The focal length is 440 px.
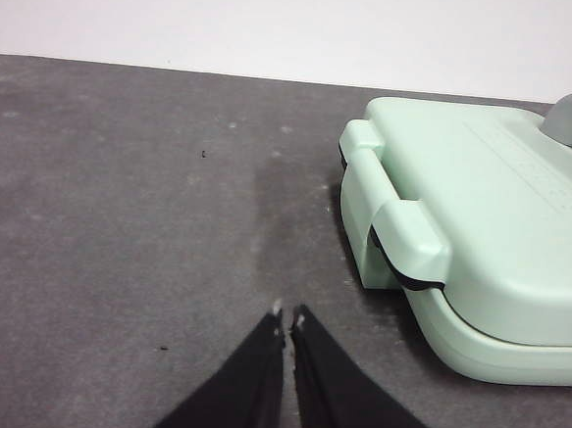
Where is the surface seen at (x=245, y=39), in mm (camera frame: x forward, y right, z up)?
(665, -60, 260)

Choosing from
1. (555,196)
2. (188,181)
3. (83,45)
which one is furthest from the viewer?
(83,45)

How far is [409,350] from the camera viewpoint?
10.58 inches

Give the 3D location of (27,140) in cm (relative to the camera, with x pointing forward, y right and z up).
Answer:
(43.7, -25.1, 7.2)

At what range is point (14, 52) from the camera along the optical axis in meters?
0.652

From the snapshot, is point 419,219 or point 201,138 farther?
point 201,138

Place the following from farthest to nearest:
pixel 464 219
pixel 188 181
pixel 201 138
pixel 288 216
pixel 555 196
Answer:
pixel 201 138 > pixel 188 181 > pixel 288 216 > pixel 555 196 > pixel 464 219

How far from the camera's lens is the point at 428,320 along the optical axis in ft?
0.796

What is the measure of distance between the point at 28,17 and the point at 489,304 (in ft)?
2.282

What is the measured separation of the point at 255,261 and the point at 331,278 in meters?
0.056

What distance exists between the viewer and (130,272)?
0.298 meters

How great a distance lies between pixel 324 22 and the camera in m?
0.659

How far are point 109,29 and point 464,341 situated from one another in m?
0.635

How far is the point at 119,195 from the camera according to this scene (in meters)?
0.375

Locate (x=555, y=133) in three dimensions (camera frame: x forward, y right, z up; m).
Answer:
(0.344, 0.208, 0.062)

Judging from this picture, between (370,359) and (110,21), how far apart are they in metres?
0.601

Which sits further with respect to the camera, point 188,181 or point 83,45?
point 83,45

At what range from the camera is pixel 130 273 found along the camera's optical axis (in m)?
0.297

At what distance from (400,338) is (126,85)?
0.498 meters

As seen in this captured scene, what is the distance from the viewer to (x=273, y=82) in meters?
0.685

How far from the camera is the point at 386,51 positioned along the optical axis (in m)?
0.688

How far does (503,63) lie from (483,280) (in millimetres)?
626

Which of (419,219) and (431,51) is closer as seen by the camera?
(419,219)
